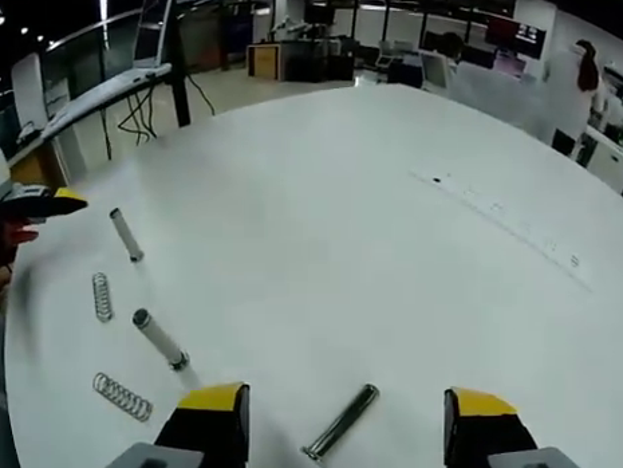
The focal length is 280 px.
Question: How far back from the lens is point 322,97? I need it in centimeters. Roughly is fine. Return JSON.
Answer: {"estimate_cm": 68}

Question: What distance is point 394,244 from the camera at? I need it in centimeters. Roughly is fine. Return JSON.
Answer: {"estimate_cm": 26}

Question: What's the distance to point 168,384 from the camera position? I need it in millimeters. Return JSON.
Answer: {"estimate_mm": 157}

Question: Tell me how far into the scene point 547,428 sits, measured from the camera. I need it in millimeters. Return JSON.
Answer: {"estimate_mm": 111}

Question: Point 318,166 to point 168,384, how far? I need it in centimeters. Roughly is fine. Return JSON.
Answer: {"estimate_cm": 31}

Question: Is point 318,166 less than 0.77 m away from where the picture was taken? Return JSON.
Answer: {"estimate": true}

